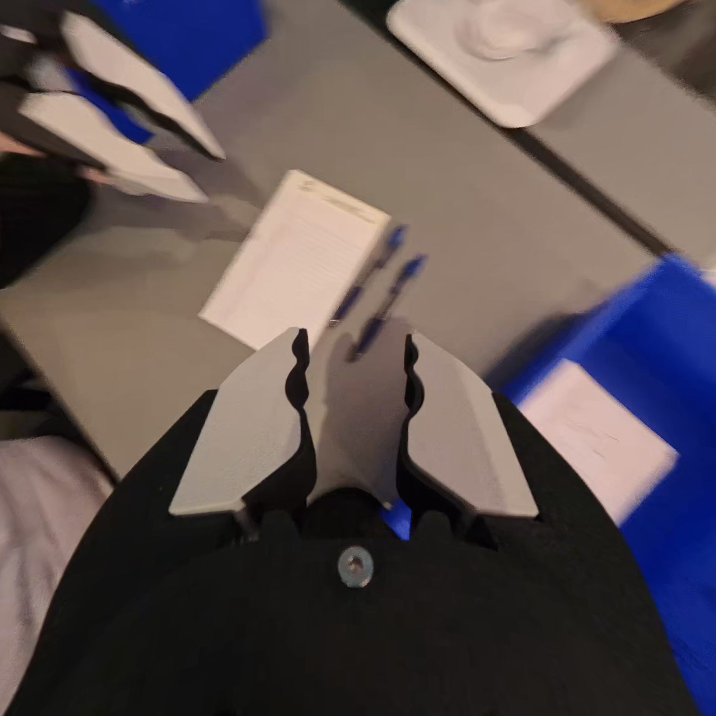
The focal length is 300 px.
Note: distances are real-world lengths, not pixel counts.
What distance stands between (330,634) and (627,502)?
36.9 cm

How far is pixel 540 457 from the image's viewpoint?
0.238 feet

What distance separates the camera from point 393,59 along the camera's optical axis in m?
0.366

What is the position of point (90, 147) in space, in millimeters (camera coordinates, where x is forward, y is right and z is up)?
(186, -166, 130)

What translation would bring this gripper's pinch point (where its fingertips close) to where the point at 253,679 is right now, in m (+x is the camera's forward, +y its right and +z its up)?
(-0.105, -0.013, -0.051)

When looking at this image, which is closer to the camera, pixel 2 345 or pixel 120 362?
pixel 120 362

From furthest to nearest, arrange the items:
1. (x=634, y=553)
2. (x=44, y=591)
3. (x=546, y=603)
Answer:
(x=44, y=591) > (x=634, y=553) > (x=546, y=603)

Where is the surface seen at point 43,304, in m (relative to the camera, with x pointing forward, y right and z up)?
(0.353, -0.370, 0.063)

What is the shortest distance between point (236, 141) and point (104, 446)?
1.255 feet

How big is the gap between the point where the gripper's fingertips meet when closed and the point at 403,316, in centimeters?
19.2

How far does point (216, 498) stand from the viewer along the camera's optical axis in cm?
6.2

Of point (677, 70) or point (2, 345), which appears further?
point (677, 70)

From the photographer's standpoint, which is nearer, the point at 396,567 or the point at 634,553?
the point at 396,567

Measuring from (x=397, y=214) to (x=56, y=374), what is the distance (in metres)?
0.428

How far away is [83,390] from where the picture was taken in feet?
1.105

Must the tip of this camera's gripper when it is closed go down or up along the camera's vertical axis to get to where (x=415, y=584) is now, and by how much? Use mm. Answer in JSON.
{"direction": "down", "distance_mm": 46}

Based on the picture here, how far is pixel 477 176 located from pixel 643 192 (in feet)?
0.583

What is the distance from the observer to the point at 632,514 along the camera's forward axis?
285 mm

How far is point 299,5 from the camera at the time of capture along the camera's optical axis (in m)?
0.383

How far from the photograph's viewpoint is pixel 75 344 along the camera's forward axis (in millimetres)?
344

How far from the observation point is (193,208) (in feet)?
1.169

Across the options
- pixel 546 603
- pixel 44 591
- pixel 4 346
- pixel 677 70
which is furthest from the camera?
pixel 677 70

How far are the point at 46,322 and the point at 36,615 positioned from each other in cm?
30.3

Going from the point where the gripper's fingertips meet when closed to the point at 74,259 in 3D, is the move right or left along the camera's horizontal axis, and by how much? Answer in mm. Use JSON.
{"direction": "left", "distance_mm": 337}

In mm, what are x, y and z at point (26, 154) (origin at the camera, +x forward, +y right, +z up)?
(359, -396, 243)

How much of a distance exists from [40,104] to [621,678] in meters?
0.313

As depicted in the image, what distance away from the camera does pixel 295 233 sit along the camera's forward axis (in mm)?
344
